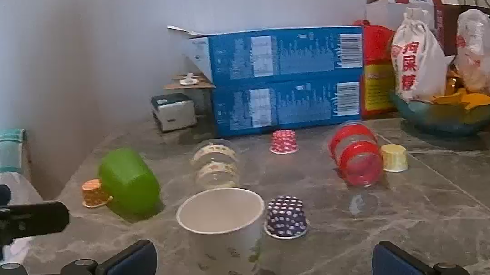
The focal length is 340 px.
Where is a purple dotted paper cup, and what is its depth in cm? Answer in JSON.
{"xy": [285, 212], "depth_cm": 35.2}
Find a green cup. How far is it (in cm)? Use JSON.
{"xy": [128, 181], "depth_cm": 40.1}
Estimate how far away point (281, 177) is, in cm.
49.4
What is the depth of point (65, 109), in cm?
81.5
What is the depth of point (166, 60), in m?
0.834
